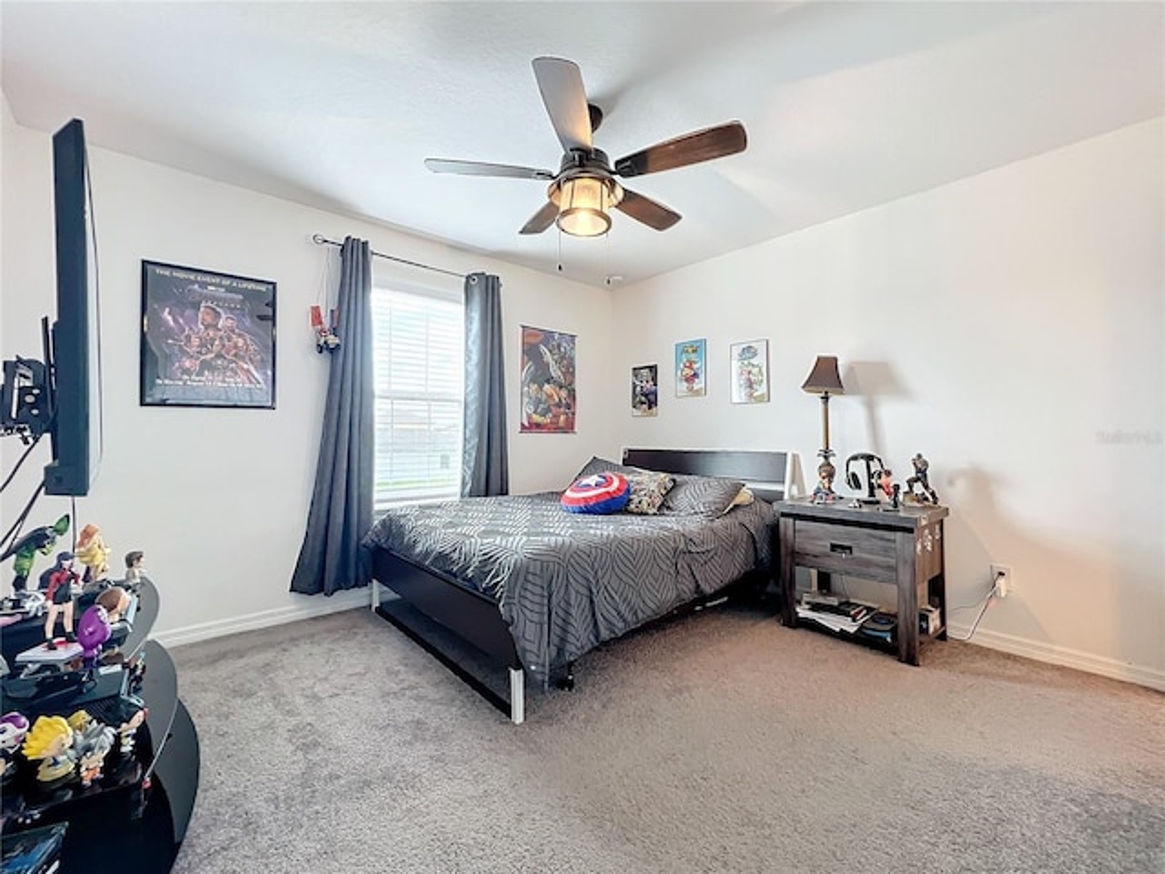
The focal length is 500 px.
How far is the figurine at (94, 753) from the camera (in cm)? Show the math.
Opposite edges: (80, 710), (90, 786)
Physical span ≈ 15.3 cm
Apparent span = √((90 − 80)² + (786 − 710)²) = 77 px
Depth = focal length × physical span ÷ apparent span = 500 × 15.3 ÷ 77 = 99.4 cm
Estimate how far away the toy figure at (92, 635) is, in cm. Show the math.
Opposite edges: (86, 609), (98, 659)
Physical span ≈ 11.7 cm
Apparent span = √((98 − 86)² + (659 − 609)²) = 51 px
Depth = focal length × physical span ÷ apparent span = 500 × 11.7 ÷ 51 = 114.7 cm
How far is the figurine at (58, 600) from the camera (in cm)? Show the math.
Opposite edges: (61, 552), (54, 648)
Physical span ≈ 23.9 cm
Apparent span = √((61 − 54)² + (648 − 552)²) = 96 px
Depth = focal length × physical span ÷ apparent span = 500 × 23.9 ÷ 96 = 124.5 cm
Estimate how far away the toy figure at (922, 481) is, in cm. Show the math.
Opposite edges: (919, 453), (933, 504)
Physical span ≈ 28.3 cm
Apparent span = √((933 − 919)² + (504 − 453)²) = 53 px
Depth = focal length × physical span ÷ apparent span = 500 × 28.3 ÷ 53 = 267.0 cm
